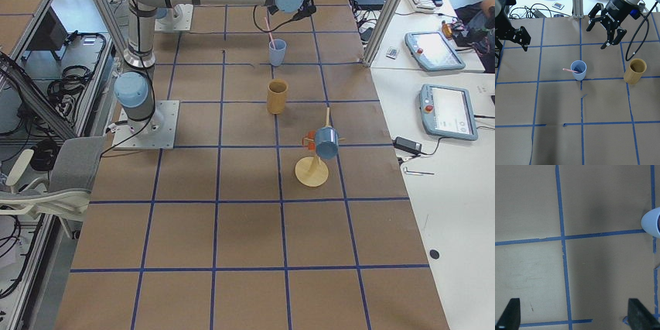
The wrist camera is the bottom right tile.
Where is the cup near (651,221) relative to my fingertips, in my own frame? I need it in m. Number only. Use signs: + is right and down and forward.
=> (+0.189, -0.072, +0.233)
